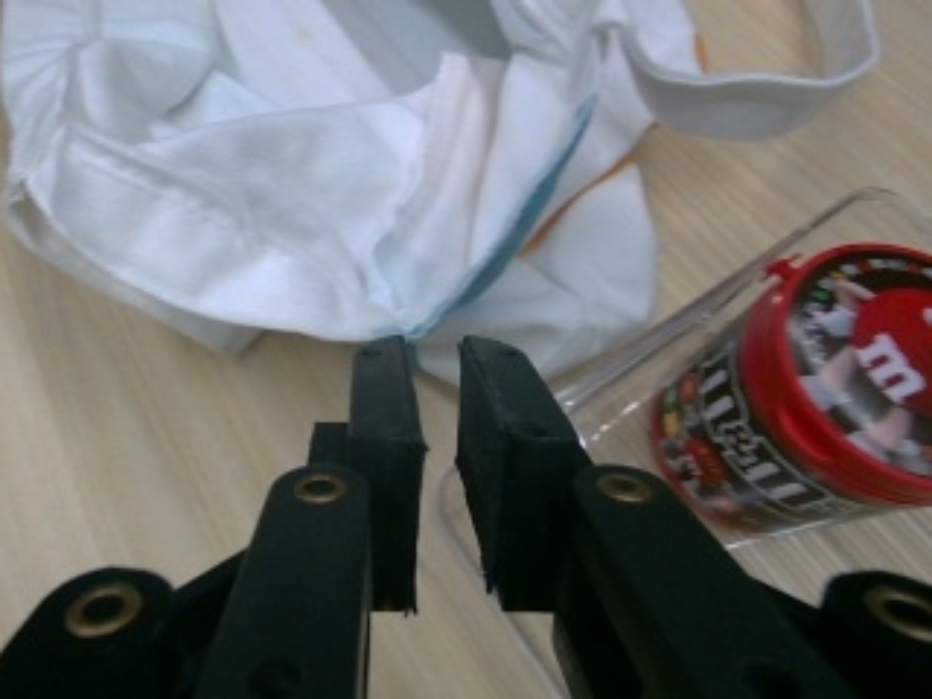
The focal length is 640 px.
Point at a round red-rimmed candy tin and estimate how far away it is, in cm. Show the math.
Position in the image: (825, 415)
Opposite edges: (806, 264), (850, 514)
Span in the image = sqrt((850 - 806)^2 + (514 - 264)^2) = 254 px
Actual span ≈ 5.8 cm
Distance from the camera = focal length * actual span / span in the image = 640 * 5.8 / 254 = 14.6 cm
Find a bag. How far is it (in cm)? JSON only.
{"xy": [324, 167], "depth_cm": 18.5}
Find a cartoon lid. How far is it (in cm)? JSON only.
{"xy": [889, 324], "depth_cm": 13.9}
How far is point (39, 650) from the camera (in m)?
0.053
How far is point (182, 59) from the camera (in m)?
0.250
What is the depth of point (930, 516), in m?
0.215
